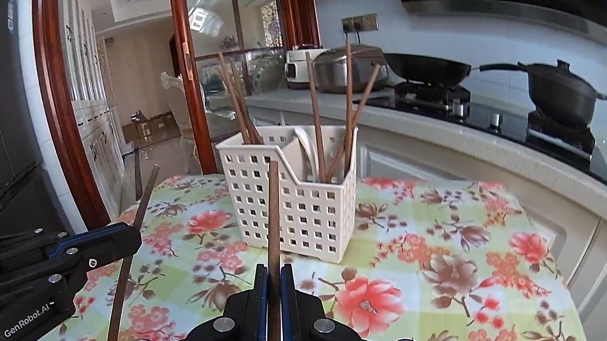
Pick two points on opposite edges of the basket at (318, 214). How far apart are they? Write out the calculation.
True size ≈ 16.1 cm
Opposite edges: (282, 250), (287, 126)
Size in pixels = √((287 - 282)² + (250 - 126)²) = 124 px
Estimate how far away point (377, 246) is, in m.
0.332
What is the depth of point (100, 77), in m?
2.686
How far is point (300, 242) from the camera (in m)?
0.324
